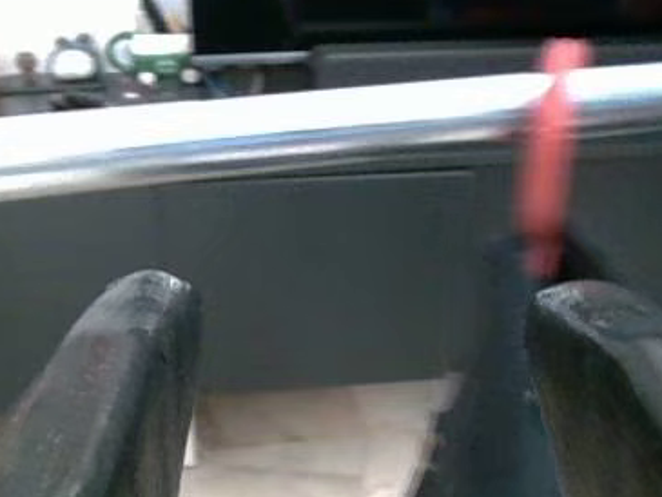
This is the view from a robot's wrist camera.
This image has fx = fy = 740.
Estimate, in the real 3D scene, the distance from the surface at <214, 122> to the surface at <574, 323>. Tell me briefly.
The segment joining the surface at <214, 122> and the surface at <574, 323> has a length of 156mm.
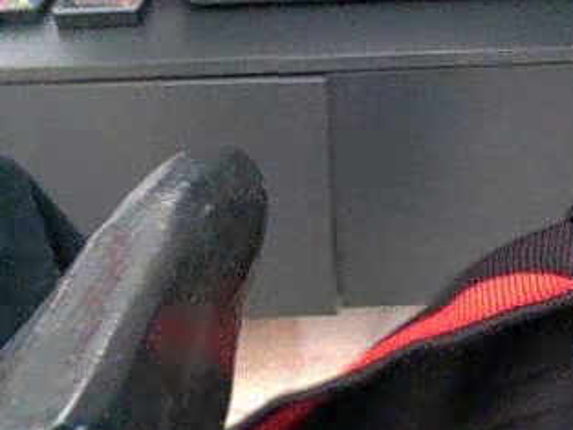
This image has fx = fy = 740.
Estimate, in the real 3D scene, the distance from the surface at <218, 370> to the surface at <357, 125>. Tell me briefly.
The segment joining the surface at <218, 370> and the surface at <357, 125> has a length of 679mm.
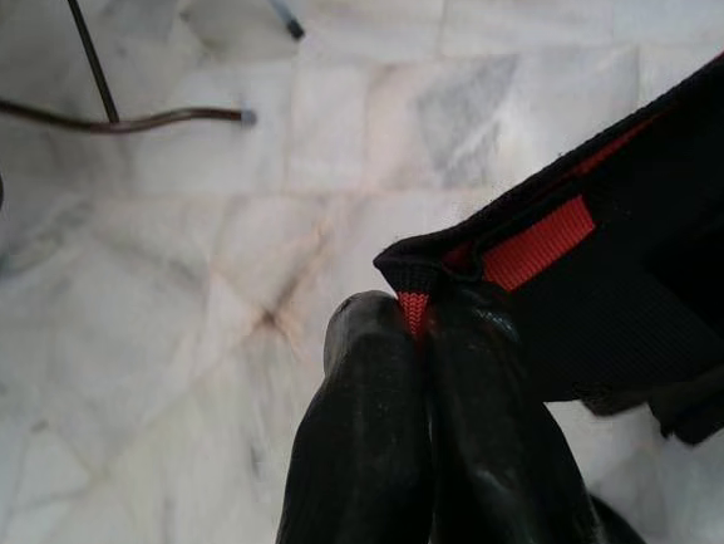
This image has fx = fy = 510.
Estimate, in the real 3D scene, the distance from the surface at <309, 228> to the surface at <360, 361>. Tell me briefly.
The segment joining the surface at <309, 228> and the surface at <360, 361> has a length of 770mm.
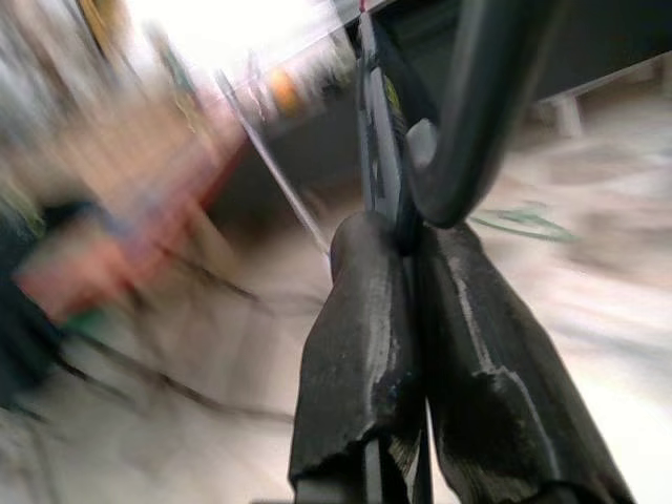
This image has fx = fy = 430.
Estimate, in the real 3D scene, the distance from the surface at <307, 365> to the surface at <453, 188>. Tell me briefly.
The segment joining the surface at <307, 365> and the surface at <453, 188> has a length of 36mm.
